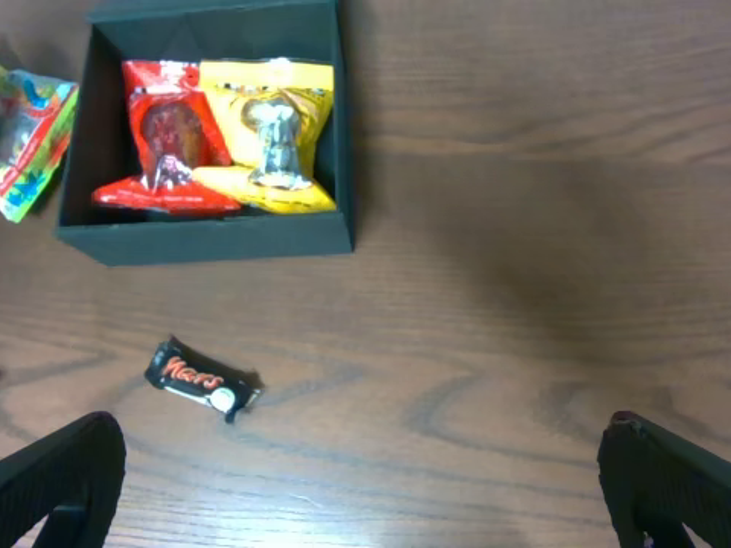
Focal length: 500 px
Right now, the Oreo packet at x=185, y=373 is 11.4 inches from the gripper tips.
